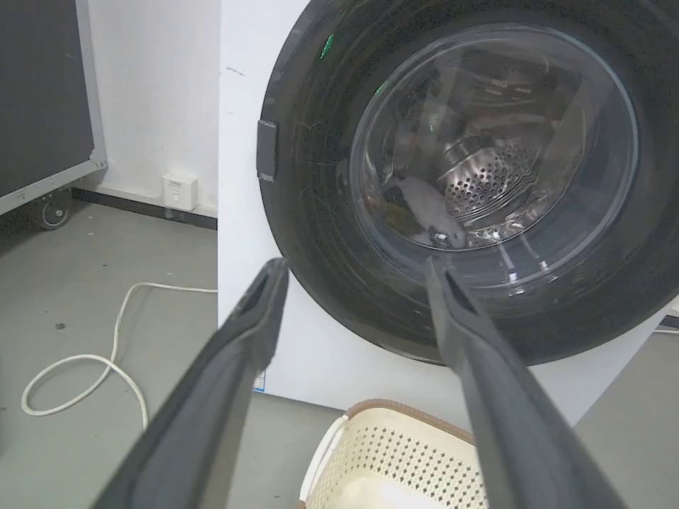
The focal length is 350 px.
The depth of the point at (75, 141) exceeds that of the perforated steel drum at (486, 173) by 21.2 inches.
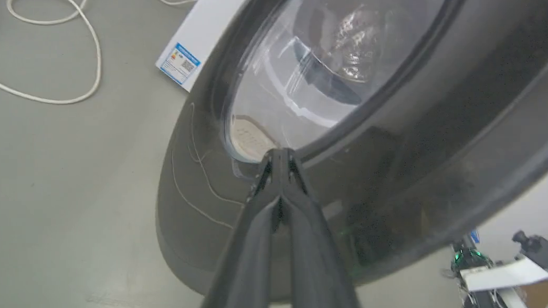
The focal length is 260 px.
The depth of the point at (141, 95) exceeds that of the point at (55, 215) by 6.8 inches.
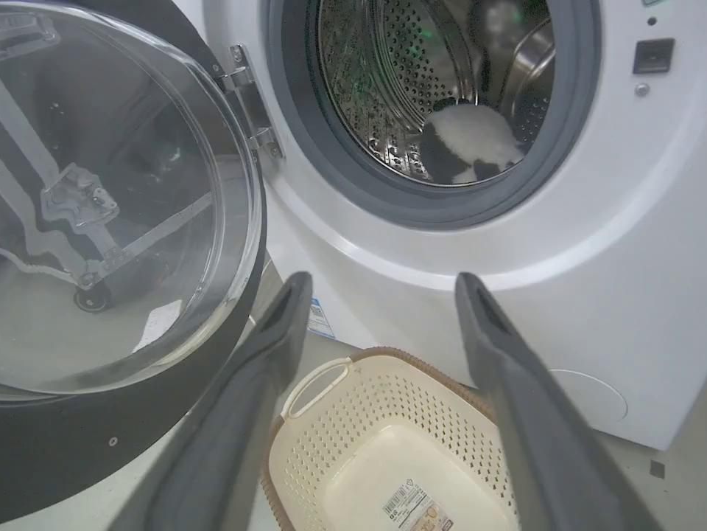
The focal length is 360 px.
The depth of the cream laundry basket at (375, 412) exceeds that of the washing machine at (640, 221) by 11.5 inches.
